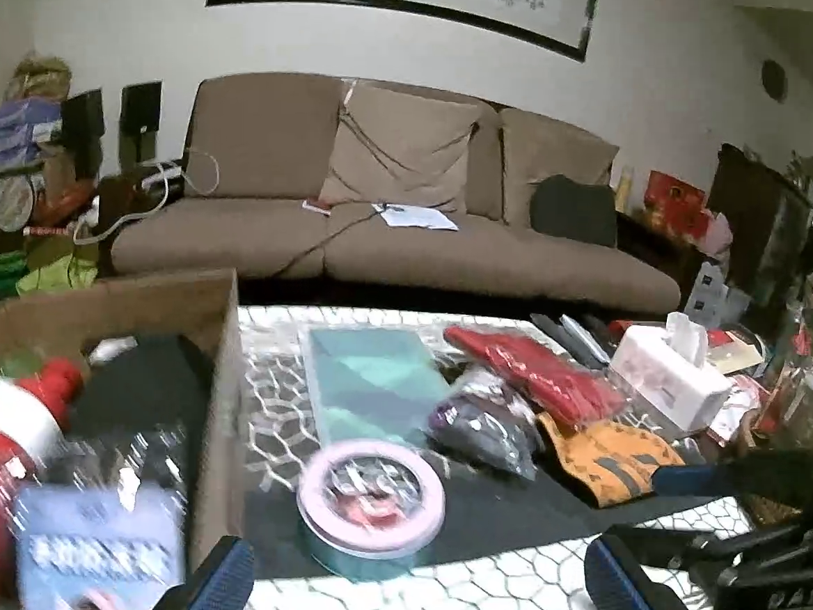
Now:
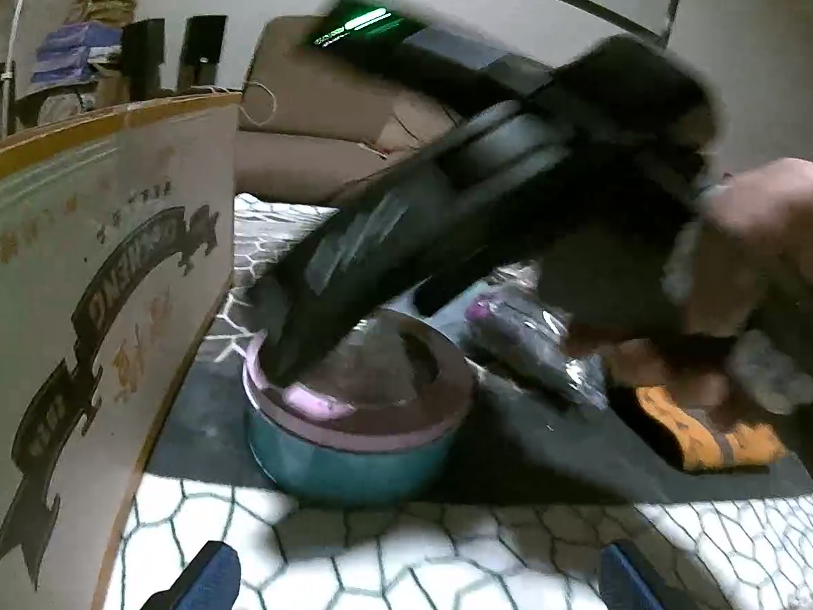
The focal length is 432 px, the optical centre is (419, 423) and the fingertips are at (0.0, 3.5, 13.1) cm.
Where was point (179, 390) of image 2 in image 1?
[247, 518]
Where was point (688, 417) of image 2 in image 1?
[599, 468]
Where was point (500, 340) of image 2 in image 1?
[456, 438]
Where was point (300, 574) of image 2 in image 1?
out of view
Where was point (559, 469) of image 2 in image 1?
[507, 526]
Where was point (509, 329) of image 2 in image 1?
[462, 432]
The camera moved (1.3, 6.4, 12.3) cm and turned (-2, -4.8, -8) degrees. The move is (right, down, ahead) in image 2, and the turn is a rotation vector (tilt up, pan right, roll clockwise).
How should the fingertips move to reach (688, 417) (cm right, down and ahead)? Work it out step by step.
In image 1: (599, 468)
Lens distortion: too large to triangulate
Estimated depth ≈ 27.1 cm
Right of the camera ≈ 19.6 cm
Down from the camera ≈ -0.4 cm
From the fingertips = (right, down, depth) − fingertips = (19.6, -0.4, 27.1) − (0.0, 3.5, 13.1) = (19.6, -3.9, 14.0) cm
Between the fingers? no
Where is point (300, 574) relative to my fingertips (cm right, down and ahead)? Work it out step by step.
In image 1: out of view, so can't triangulate
Estimated depth ≈ 16.0 cm
Right of the camera ≈ -4.7 cm
Down from the camera ≈ 6.0 cm
From the fingertips = (right, down, depth) − fingertips = (-4.7, 6.0, 16.0) − (0.0, 3.5, 13.1) = (-4.7, 2.5, 2.9) cm
Between the fingers? no
